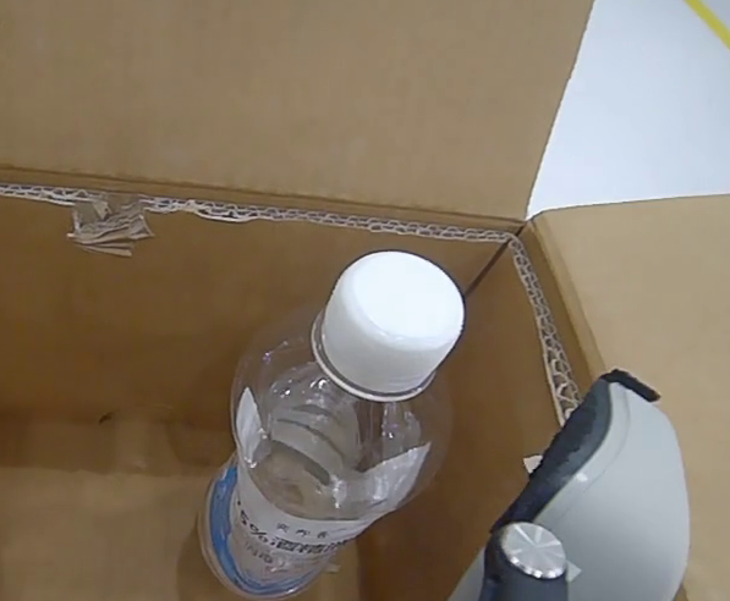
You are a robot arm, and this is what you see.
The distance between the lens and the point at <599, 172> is 171 cm.
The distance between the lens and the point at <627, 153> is 180 cm.
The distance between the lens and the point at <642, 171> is 177 cm.
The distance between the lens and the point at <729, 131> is 205 cm.
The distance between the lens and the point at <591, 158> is 173 cm.
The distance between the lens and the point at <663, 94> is 206 cm.
